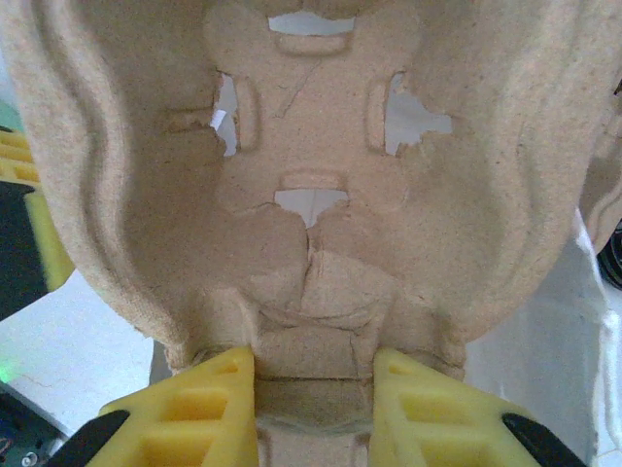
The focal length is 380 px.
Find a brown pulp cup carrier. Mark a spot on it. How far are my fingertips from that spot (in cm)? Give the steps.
Where the fingertips would meet: at (314, 370), depth ≈ 9.4 cm
Brown pulp cup carrier: at (311, 165), depth ≈ 11.3 cm
Forward = object depth - fingertip depth = 11.3 - 9.4 = 1.9 cm
Right of the fingertips ≈ -0.1 cm
Down from the fingertips ≈ -5.3 cm
Straight-line distance = √(forward² + right² + down²) = √(1.9² + (-0.1)² + (-5.3)²) = 5.6 cm
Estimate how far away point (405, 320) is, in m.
0.095
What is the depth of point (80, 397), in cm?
41.1
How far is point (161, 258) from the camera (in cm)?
9.0
